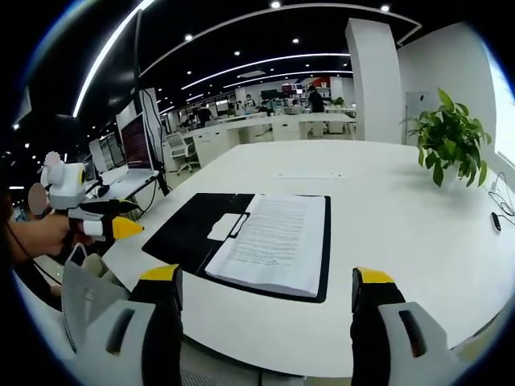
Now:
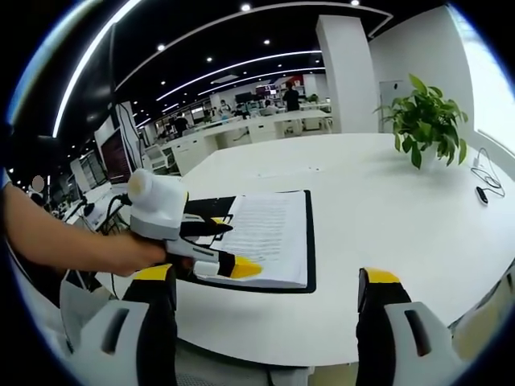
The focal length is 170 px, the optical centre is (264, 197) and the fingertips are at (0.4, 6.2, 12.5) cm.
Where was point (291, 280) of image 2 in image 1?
[302, 288]
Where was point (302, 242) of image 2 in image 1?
[317, 250]
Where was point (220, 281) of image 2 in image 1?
[231, 280]
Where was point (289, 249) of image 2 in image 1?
[303, 256]
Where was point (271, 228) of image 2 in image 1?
[287, 232]
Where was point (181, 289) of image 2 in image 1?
[189, 285]
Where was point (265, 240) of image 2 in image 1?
[281, 243]
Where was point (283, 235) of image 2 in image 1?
[299, 240]
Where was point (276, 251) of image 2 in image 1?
[290, 256]
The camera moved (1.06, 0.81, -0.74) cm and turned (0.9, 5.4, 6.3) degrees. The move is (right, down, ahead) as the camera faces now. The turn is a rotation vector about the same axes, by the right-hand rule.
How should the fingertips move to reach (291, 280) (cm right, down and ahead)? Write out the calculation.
Match in image 1: (302, 288)
Lens distortion: too large to triangulate
Depth ≈ 25.0 cm
Right of the camera ≈ 4.5 cm
Down from the camera ≈ 13.4 cm
Offset = (right, down, depth) − fingertips = (4.5, 13.4, 25.0) − (0.4, 6.2, 12.5) = (4.1, 7.2, 12.5) cm
Would the fingertips close on that exact spot? no
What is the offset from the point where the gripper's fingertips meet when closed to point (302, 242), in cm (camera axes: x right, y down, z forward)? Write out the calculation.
Match in image 1: (317, 250)
Lens distortion: small
With the camera's turn undone = (317, 250) rotated by (-0.9, -5.4, -6.3) degrees = (306, 246)
Shift in x = 306 − 302 = 4 px, too small to triangulate
Depth ≈ 32.2 cm
Right of the camera ≈ 7.5 cm
Down from the camera ≈ 8.9 cm
Offset = (right, down, depth) − fingertips = (7.5, 8.9, 32.2) − (0.4, 6.2, 12.5) = (7.1, 2.7, 19.7) cm
Would the fingertips close on that exact spot? no
